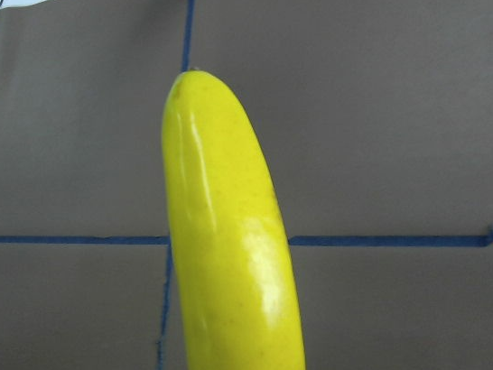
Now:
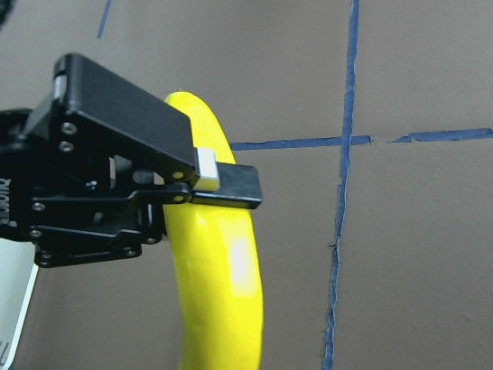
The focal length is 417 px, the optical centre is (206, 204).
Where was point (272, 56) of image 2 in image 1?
[116, 150]
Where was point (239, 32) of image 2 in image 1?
[90, 123]
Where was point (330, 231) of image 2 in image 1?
[156, 328]
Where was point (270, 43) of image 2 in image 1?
[114, 137]
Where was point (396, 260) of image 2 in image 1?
hidden
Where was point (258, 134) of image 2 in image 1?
[103, 228]
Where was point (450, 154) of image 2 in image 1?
hidden
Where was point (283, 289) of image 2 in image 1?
out of view
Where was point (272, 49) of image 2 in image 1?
[116, 142]
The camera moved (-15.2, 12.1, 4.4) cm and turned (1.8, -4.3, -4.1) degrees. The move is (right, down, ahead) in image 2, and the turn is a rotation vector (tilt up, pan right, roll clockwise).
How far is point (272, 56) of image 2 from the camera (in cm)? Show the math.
Match in image 1: (116, 150)
Lens distortion: small
Corrected for the turn = (116, 150) rotated by (-1.8, 4.3, 4.1) degrees = (152, 159)
Parallax in x = 152 − 272 = -120 px
Pixels from centre = 152 − 206 = -54 px
Depth = (focal length × move right − pixels from centre × move ahead) ÷ parallax = (417 × (-15.2) − (-54) × 4.4) ÷ (-120) = (-6338.4 − (-237.6)) ÷ (-120) = -6100.8 ÷ (-120) = 50.8 cm
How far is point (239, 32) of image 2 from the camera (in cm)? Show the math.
Match in image 1: (90, 123)
Lens distortion: small
Corrected for the turn = (90, 123) rotated by (-1.8, 4.3, 4.1) degrees = (129, 131)
Parallax in x = 129 − 239 = -110 px
Pixels from centre = 129 − 206 = -77 px
Depth = (focal length × move right − pixels from centre × move ahead) ÷ parallax = (417 × (-15.2) − (-77) × 4.4) ÷ (-110) = (-6338.4 − (-338.8)) ÷ (-110) = -5999.6 ÷ (-110) = 54.5 cm
